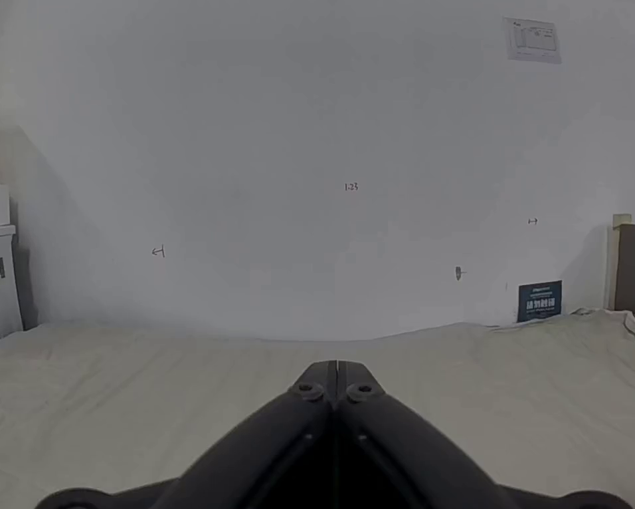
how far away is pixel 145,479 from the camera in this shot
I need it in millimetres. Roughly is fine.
489
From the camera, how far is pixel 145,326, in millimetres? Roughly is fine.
1239
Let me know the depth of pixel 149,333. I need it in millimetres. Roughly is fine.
1154
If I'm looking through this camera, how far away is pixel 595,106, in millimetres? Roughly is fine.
1040
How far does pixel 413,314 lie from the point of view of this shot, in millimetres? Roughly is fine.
1180
